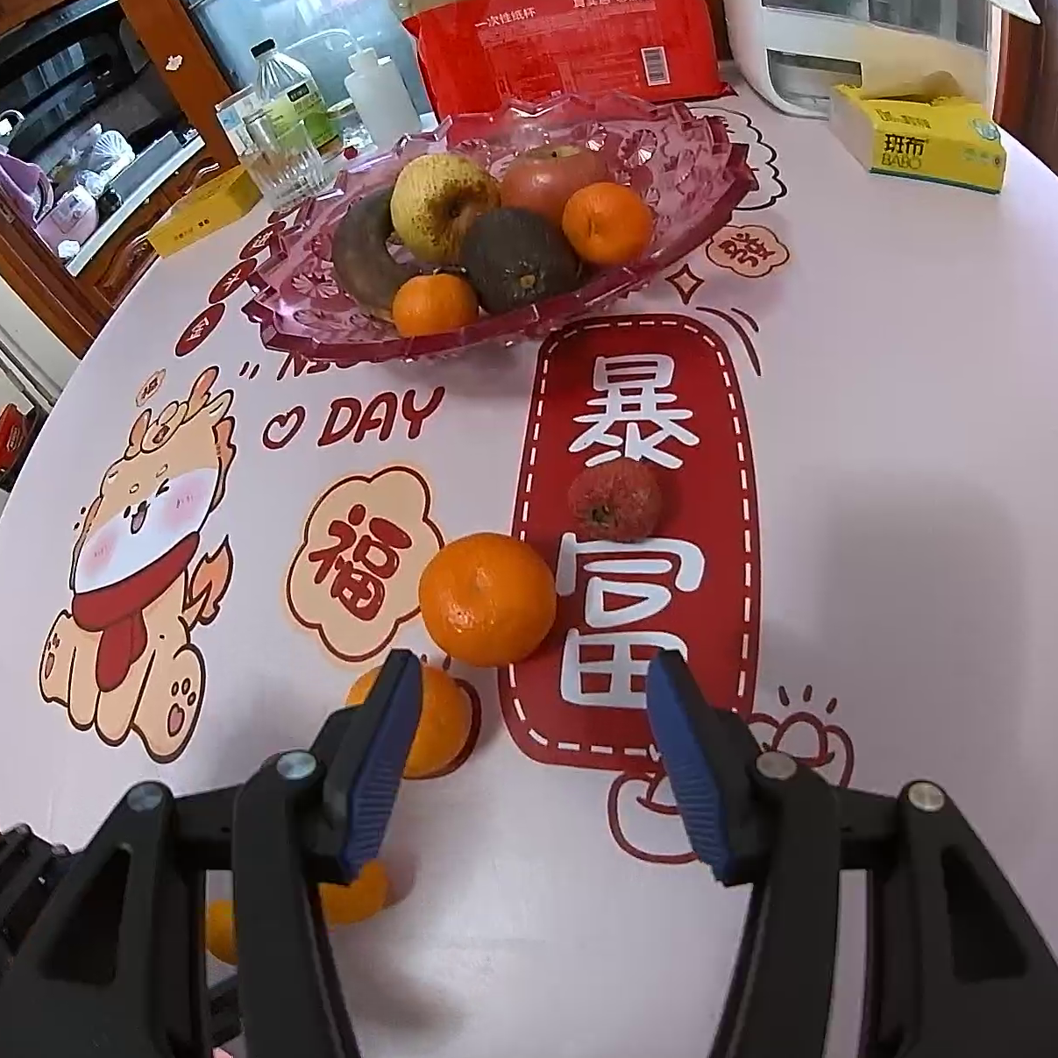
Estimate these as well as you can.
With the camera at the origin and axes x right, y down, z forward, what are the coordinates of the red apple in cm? (0.3, -18.1, 24.5)
